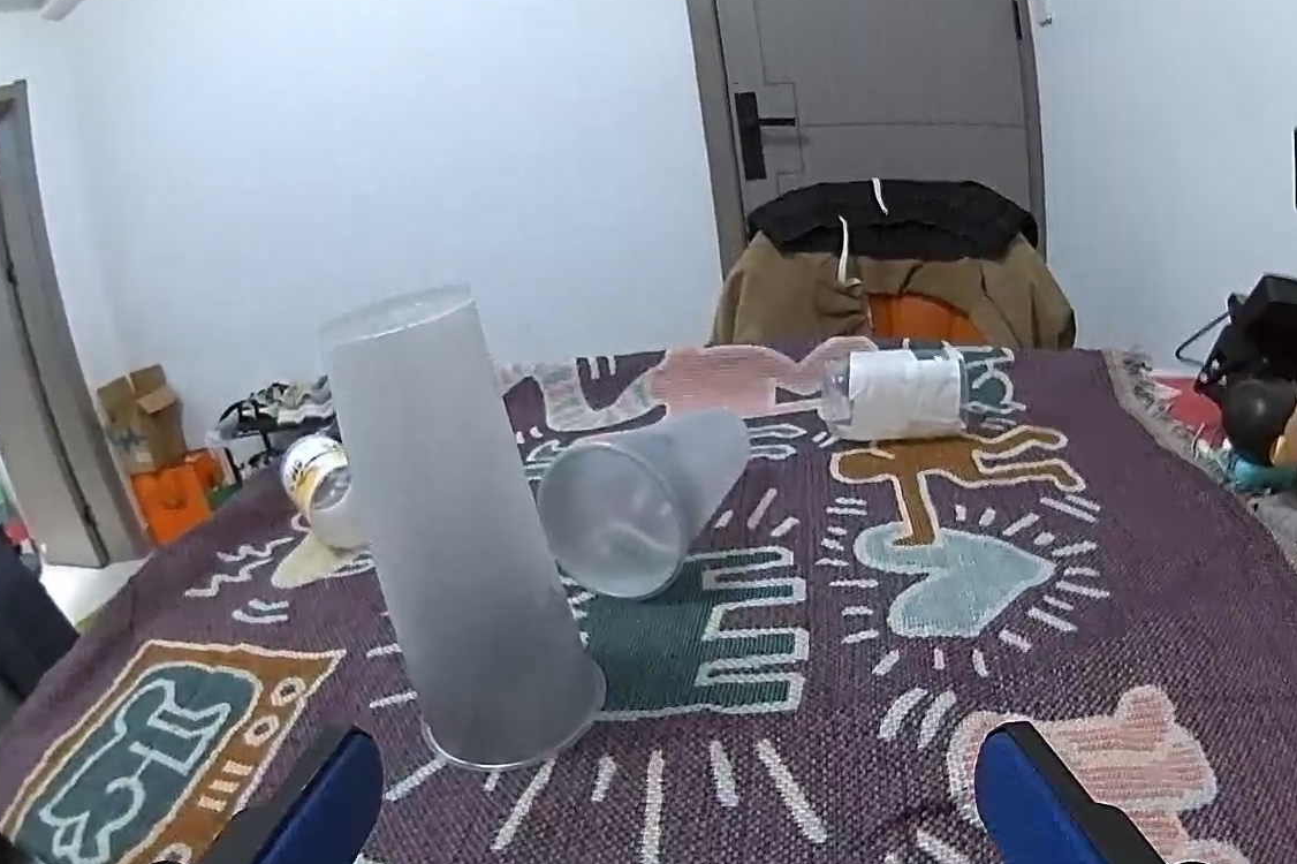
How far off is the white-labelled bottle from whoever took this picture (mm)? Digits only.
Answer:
476
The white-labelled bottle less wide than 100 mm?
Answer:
yep
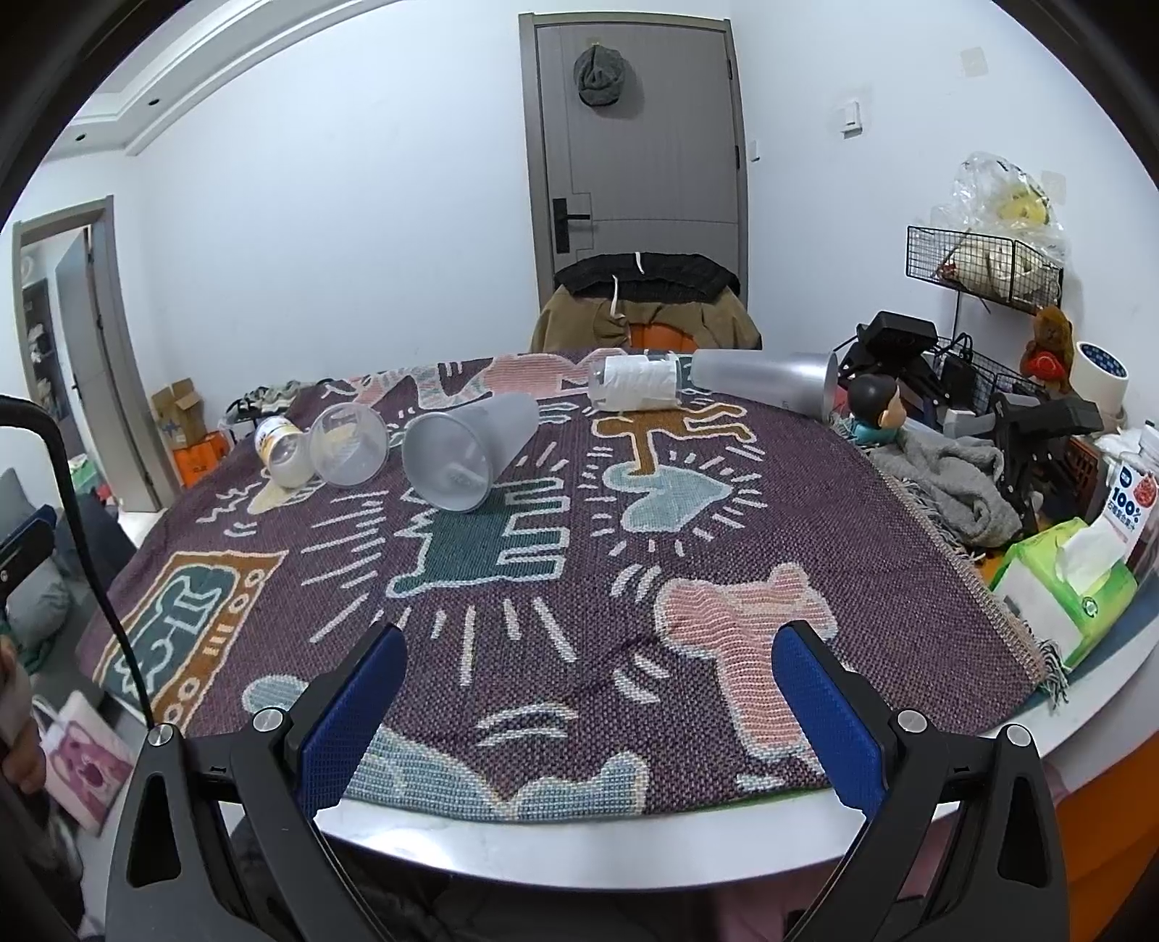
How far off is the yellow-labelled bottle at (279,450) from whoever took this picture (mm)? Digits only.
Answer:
398
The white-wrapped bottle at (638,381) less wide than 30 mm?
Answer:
nope
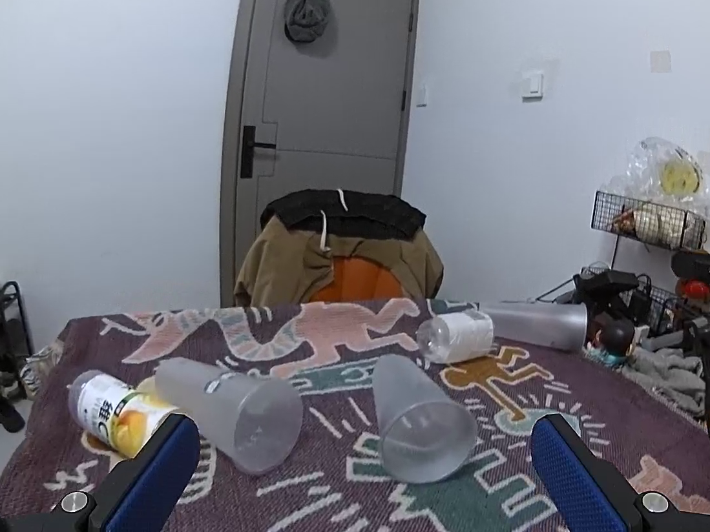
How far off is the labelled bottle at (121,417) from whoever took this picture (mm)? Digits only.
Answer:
278
